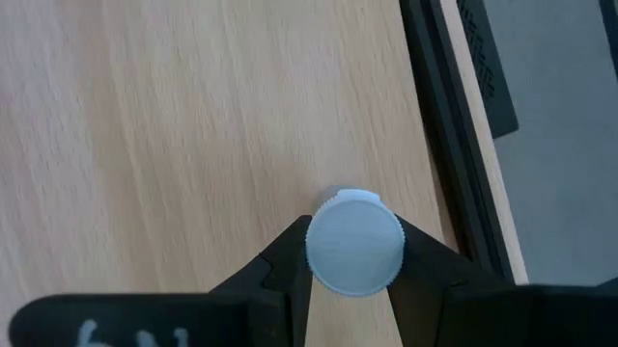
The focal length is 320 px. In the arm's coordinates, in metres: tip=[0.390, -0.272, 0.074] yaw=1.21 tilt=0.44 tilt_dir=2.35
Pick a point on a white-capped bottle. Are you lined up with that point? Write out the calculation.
White-capped bottle: pixel (354, 242)
Going straight down, the gripper lands at: (345, 228)
Offset right in the picture ≈ -0.004 m
Offset up in the picture ≈ 0.000 m
Picture right, in the arm's axes = (cos(yaw), sin(yaw)) = (cos(1.21), sin(1.21)) = (0.353, 0.936)
Picture up, in the arm's axes = (-sin(yaw), cos(yaw)) = (-0.936, 0.353)
Move = offset right × picture right + offset up × picture up = -0.004 × (0.353, 0.936) + 0.000 × (-0.936, 0.353) = (-0.001, -0.004) m
Target = tip + move = (0.390, -0.272) + (-0.001, -0.004) = (0.389, -0.276) m
Distance to move = √((-0.001)² + (-0.004)²) = 0.004 m
Lined up (within 0.02 m)? 0.004 < 0.02, so yes
